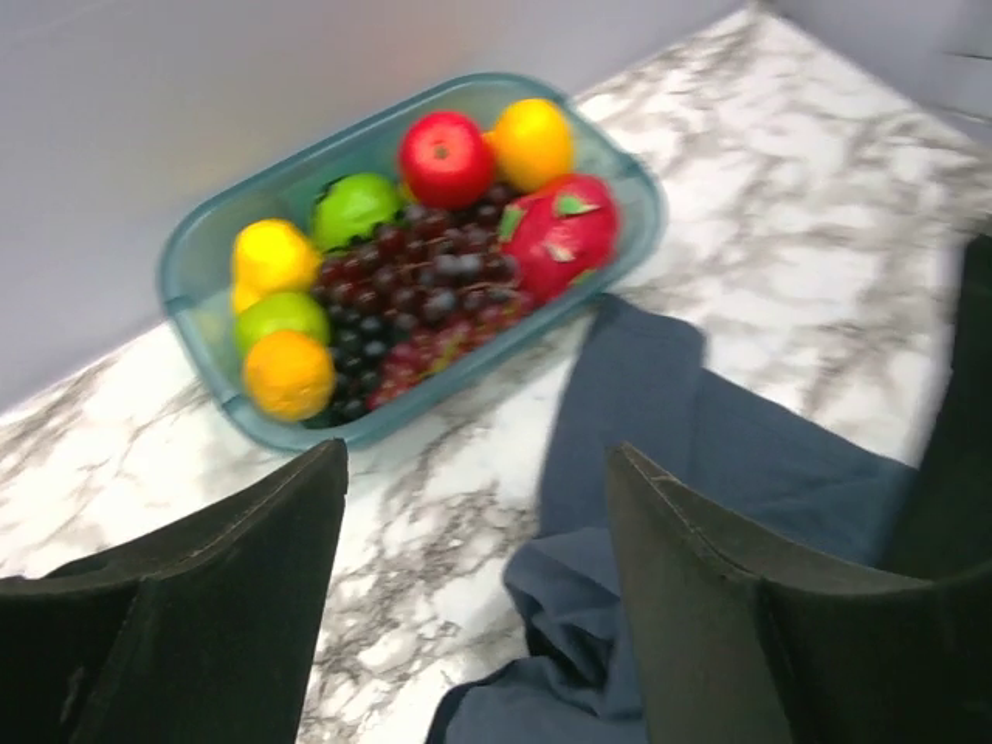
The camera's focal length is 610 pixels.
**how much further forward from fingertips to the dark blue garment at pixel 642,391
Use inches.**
9 in.

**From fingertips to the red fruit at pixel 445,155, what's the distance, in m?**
0.37 m.

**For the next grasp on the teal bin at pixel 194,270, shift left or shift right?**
Left.

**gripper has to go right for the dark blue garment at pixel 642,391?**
Yes.

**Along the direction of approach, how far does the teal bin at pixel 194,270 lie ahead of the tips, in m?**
0.29 m.

